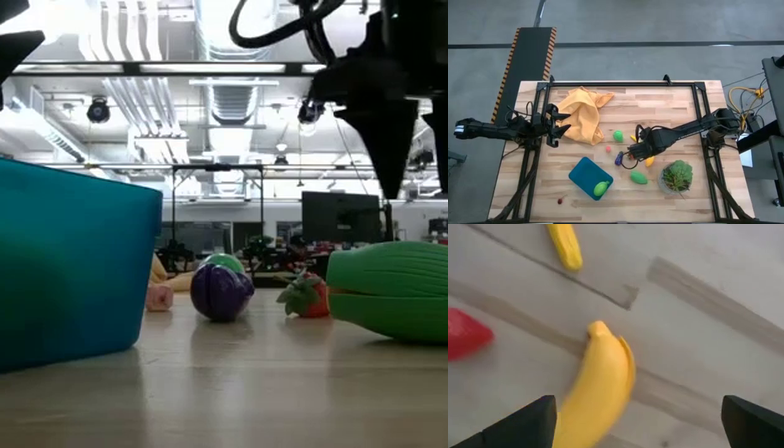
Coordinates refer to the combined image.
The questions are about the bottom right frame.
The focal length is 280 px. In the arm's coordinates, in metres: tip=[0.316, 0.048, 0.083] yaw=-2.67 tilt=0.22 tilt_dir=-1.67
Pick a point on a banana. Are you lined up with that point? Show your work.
Banana: pixel (594, 391)
Going straight down, the gripper lands at: (623, 369)
Error right in the image ~ -0.019 m
Error up in the image ~ -0.014 m
Image right, in the arm's axes = (cos(yaw), sin(yaw)) = (cos(-2.67), sin(-2.67)) = (-0.891, -0.454)
Image up, in the arm's axes = (-sin(yaw), cos(yaw)) = (0.454, -0.891)
Move = error right * image right + error up * image up = -0.019 * (-0.891, -0.454) + (-0.014) * (0.454, -0.891) = (0.011, 0.021) m
Goal = tip + move = (0.316, 0.048) + (0.011, 0.021) = (0.327, 0.069) m
Distance to move = sqrt(0.011**2 + 0.021**2) = 0.024 m
Lined up (within 0.02 m)? 0.024 >= 0.02, so no
